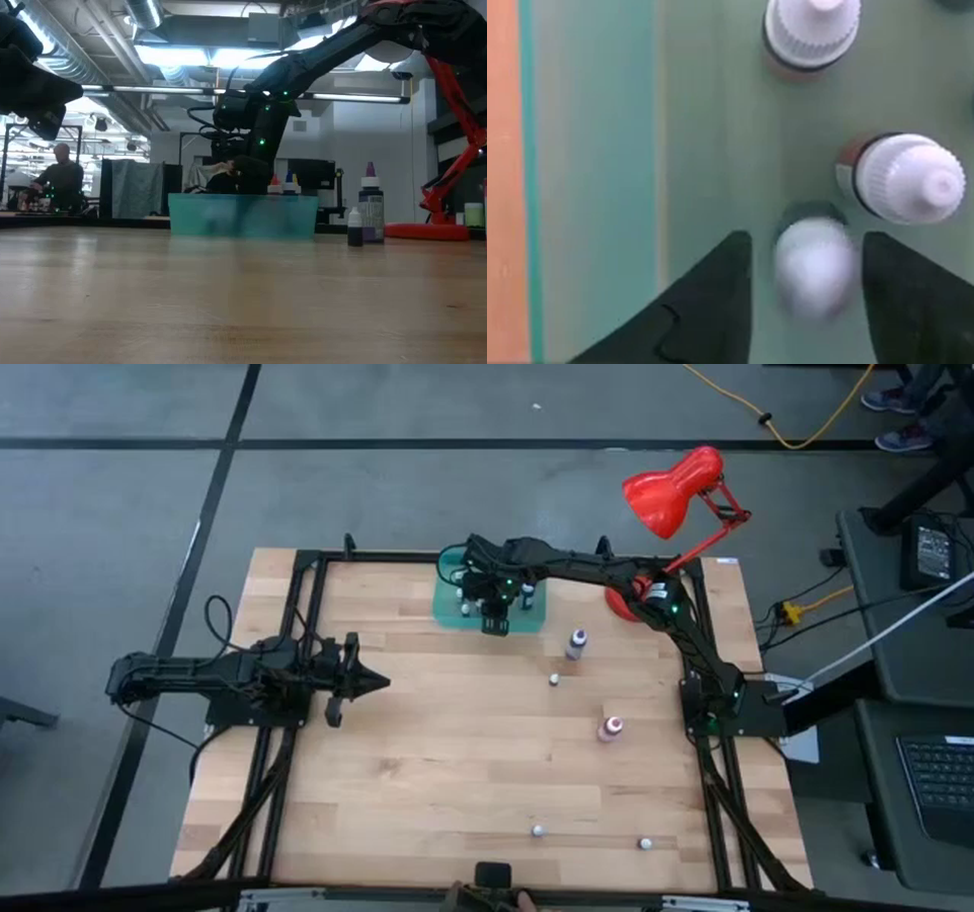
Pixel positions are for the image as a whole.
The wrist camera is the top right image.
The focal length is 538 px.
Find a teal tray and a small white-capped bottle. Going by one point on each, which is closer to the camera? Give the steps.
Teal tray: pixel (593, 130), depth ≈ 13.0 cm
Small white-capped bottle: pixel (814, 262), depth ≈ 9.6 cm
Comparison: 9.6 < 13.0
Closer to the camera: small white-capped bottle
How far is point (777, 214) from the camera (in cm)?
13.1
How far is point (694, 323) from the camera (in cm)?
6.8
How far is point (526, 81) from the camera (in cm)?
12.9
